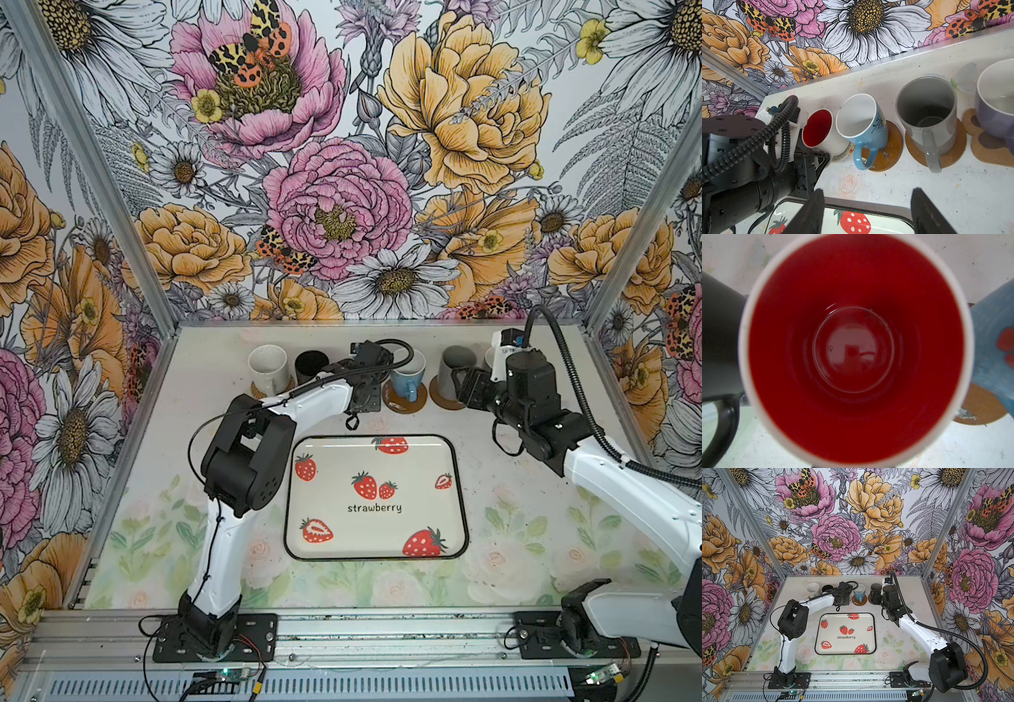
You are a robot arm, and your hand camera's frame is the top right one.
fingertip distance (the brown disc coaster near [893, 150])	0.238 m
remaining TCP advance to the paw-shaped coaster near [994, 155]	0.126 m
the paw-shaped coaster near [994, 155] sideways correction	0.206 m to the right
